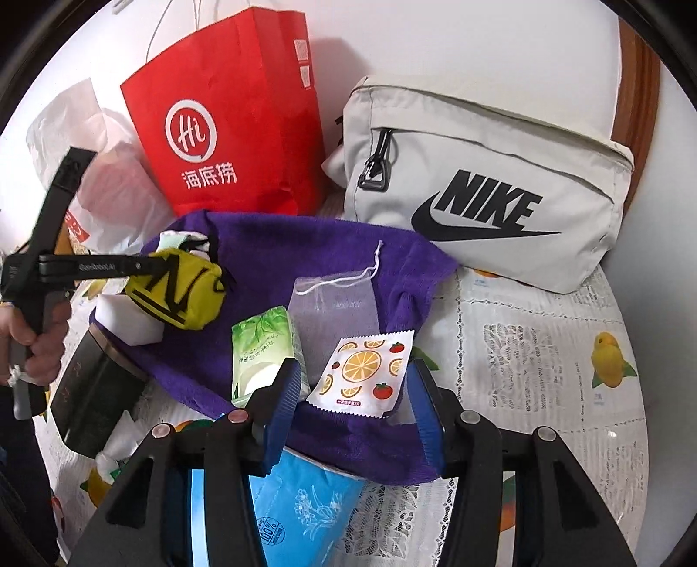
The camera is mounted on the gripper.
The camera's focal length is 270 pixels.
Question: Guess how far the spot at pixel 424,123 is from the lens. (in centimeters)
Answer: The camera is 19.8 centimeters from the spot at pixel 424,123.

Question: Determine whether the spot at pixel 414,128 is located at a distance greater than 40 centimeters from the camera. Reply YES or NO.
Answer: NO

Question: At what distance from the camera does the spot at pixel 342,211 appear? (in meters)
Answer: Somewhere near 0.347 meters.

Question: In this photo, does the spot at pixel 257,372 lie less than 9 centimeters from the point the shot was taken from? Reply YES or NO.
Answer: NO

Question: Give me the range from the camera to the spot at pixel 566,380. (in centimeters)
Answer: Its depth is about 17.4 centimeters.

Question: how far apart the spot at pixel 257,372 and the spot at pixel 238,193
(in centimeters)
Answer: That's roughly 22.0 centimeters.

